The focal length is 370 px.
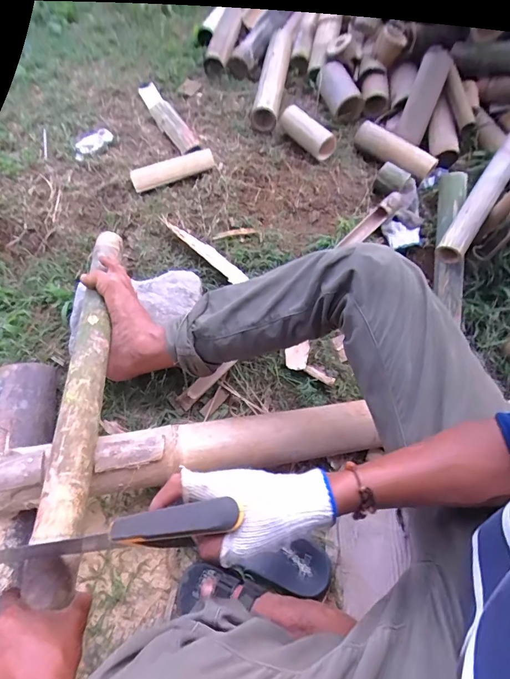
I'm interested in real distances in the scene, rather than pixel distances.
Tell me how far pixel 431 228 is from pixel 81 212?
81.1cm

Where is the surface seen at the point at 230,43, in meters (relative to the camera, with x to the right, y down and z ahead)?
(-0.069, -0.833, 1.054)

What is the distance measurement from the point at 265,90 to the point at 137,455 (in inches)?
36.79

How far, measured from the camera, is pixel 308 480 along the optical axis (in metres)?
0.366

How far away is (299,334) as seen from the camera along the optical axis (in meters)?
0.567

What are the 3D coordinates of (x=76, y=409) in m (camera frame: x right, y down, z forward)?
(-0.258, 0.100, 0.541)

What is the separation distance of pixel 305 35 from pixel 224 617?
137.2 cm

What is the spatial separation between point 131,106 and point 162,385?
0.810m

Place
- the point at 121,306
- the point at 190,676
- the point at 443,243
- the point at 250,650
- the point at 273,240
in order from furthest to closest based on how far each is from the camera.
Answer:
the point at 273,240
the point at 443,243
the point at 121,306
the point at 250,650
the point at 190,676

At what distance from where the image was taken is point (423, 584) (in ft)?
1.232

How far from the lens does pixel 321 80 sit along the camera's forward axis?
1054 mm

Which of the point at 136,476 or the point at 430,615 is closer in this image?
the point at 430,615

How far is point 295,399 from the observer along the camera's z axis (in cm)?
76.5

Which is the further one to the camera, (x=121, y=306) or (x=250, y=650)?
(x=121, y=306)

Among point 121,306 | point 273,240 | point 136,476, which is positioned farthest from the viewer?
point 273,240

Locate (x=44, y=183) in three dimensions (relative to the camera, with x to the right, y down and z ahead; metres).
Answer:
(-0.509, -0.378, 0.907)

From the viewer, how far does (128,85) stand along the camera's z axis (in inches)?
42.94

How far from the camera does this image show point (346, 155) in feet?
3.162

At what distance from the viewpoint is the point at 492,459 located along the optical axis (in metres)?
0.348

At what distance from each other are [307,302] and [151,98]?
2.809 ft

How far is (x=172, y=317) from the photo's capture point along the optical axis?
2.460ft

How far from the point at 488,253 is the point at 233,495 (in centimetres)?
77.5

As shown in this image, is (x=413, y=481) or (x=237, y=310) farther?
(x=237, y=310)
